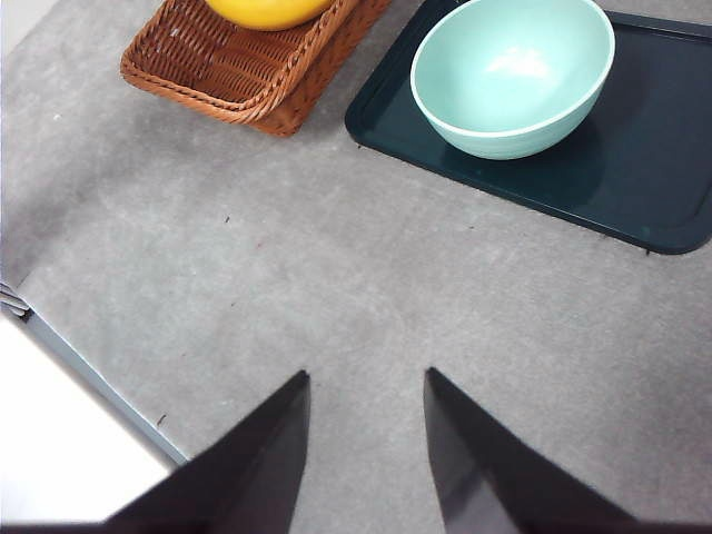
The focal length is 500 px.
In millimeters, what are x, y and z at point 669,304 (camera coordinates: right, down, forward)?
(166, 21, 275)

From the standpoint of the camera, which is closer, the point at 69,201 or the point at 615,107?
the point at 615,107

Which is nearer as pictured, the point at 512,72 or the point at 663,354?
the point at 663,354

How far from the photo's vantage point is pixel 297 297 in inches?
13.97

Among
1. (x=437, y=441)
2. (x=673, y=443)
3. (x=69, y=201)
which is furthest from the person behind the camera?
(x=69, y=201)

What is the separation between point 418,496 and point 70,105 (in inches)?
21.66

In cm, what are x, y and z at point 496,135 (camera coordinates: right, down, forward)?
(7.5, -7.4, 28.6)

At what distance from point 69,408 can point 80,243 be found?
6.05 inches

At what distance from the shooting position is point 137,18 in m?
0.592

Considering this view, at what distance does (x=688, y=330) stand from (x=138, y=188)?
44.0cm

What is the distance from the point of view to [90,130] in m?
0.527

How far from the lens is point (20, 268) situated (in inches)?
18.53

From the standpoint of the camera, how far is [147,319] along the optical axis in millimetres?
393

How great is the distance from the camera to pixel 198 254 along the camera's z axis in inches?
15.91

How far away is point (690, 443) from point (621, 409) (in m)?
0.033

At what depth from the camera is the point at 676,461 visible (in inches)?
9.63

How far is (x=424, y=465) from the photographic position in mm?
282

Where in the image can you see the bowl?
[512,72]
